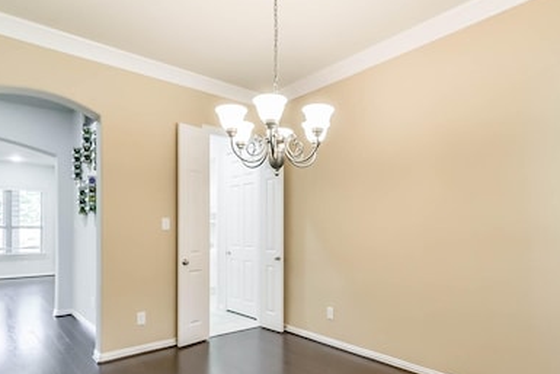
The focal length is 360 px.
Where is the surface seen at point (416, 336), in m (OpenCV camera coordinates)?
(1.23, 1.36, 3.12)

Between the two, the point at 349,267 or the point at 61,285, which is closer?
the point at 349,267

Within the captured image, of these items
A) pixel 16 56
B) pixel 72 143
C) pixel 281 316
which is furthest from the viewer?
pixel 72 143

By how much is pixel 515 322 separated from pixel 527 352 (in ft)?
0.72

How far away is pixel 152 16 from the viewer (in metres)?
3.17

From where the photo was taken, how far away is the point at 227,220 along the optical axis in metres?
5.56

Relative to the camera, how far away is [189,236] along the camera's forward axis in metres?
4.05

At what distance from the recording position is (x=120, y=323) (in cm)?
350

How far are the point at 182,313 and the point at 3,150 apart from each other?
6.30 metres

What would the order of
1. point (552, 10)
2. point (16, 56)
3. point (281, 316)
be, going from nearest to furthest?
point (552, 10) → point (16, 56) → point (281, 316)

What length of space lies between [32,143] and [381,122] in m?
4.65

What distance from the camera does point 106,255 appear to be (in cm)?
352

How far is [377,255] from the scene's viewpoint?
351 cm

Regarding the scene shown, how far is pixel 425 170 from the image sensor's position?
320 centimetres

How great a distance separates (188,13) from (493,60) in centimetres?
243

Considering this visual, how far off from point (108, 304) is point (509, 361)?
351 cm

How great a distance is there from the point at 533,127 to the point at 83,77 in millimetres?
3809

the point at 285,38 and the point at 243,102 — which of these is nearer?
the point at 285,38

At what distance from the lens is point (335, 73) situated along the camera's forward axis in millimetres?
4080

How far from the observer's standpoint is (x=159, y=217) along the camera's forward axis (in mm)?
3893

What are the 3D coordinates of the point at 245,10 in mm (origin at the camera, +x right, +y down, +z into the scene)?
(-277, -1379, 3060)

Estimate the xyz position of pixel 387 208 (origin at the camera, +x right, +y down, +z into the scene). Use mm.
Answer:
(1038, 231, 3473)

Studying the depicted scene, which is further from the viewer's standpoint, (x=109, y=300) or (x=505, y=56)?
(x=109, y=300)
